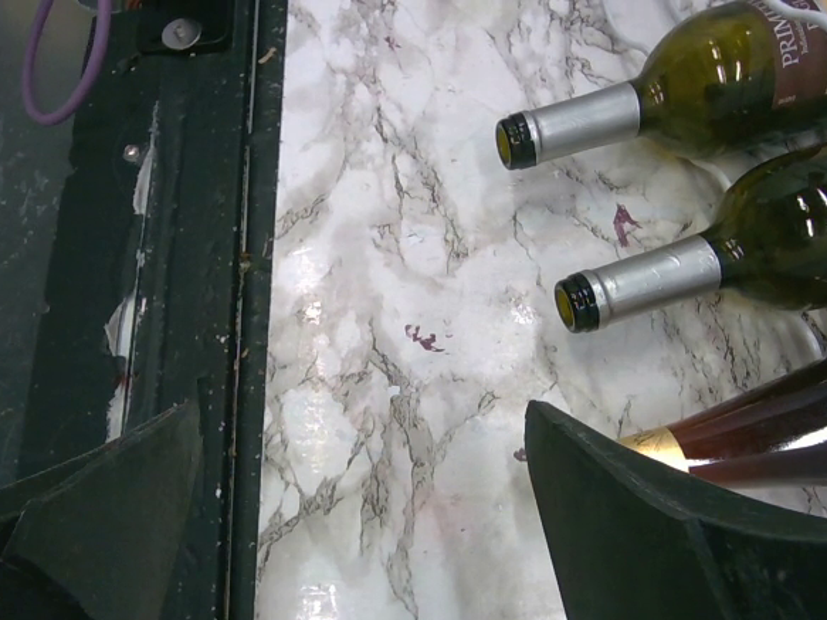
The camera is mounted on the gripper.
Operator: If the brown label located at x=800, y=43 were pushed a little toward the left edge of the frame, would it get farther from the centre?
Robot: No
Operator: Suppose the wine bottle located at x=735, y=78 moved straight down the image without any sideways drift. Would it end up in the left half of the frame?
Robot: No
Operator: Hit the wine bottle located at x=735, y=78 sideways toward the nearest side edge of the frame. Which way is that, left or right?
Robot: Right
Operator: To make more packing room between the gripper and the brown label located at x=800, y=43, which direction should the brown label located at x=800, y=43 be pushed, as seen from the camera, right or left?
Robot: Right
